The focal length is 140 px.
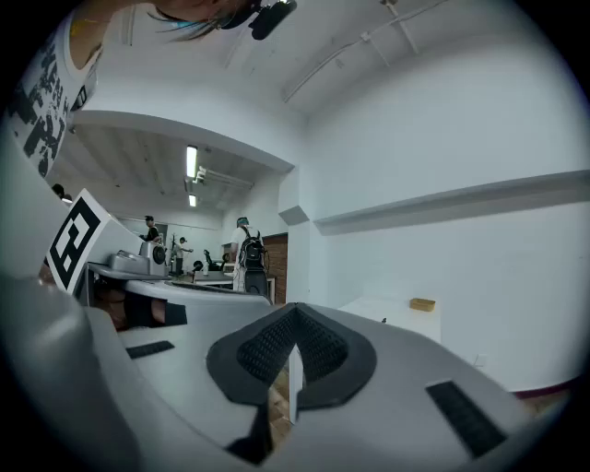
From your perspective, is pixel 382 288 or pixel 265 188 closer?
pixel 382 288

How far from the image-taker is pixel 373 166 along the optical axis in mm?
1034

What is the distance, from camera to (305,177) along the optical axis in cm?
157.6

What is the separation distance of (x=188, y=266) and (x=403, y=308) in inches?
251.47

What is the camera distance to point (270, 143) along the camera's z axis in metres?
1.421

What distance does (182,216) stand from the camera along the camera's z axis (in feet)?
15.656

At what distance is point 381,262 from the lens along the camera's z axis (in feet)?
3.448

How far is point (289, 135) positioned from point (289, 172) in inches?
20.30

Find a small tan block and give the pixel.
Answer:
(423,305)

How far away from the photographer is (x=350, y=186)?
1.201 metres

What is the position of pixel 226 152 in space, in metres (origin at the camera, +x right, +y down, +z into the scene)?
(-1.617, -1.861, 2.730)

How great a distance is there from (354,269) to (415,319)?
0.688 meters

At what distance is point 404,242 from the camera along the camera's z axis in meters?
0.926

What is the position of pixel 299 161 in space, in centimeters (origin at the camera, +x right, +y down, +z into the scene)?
(2.6, -88.9, 160.8)

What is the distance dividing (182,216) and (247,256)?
5340 millimetres

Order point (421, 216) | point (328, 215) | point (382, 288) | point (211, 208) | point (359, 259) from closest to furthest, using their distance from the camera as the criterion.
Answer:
point (421, 216)
point (382, 288)
point (359, 259)
point (328, 215)
point (211, 208)

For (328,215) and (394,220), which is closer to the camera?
(394,220)

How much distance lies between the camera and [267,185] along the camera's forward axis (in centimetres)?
277.3
